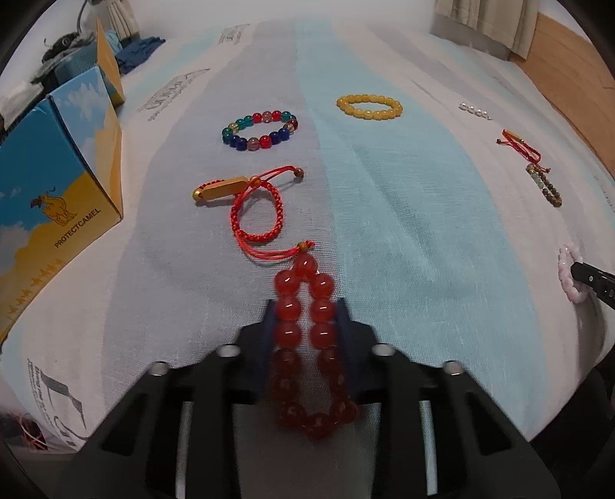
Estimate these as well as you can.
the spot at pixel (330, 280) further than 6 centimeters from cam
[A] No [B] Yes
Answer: [B] Yes
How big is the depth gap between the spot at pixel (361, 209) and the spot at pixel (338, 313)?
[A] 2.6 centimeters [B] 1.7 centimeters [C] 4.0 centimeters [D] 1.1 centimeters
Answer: [C] 4.0 centimeters
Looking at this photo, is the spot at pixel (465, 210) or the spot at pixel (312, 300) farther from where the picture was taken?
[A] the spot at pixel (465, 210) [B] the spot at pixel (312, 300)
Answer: [A] the spot at pixel (465, 210)
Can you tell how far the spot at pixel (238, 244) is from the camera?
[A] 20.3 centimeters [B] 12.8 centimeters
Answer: [B] 12.8 centimeters
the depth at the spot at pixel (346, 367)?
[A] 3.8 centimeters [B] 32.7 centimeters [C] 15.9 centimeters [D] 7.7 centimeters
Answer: [D] 7.7 centimeters
